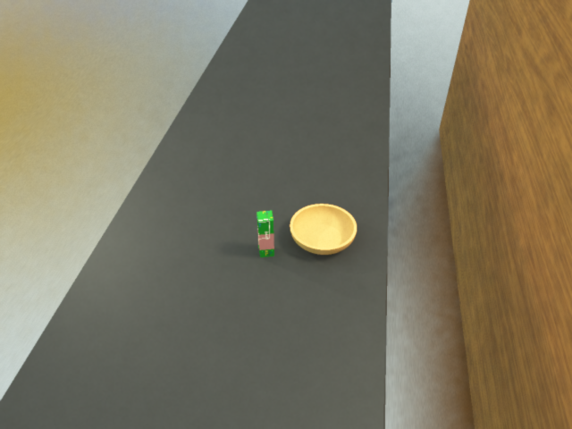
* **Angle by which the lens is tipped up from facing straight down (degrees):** 48
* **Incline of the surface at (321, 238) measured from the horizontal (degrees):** 0
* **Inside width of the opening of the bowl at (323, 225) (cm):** 11
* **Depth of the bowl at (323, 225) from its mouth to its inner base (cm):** 3
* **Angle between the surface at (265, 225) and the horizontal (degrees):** 89
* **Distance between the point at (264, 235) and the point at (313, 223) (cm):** 13
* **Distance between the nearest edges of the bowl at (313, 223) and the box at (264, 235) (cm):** 3
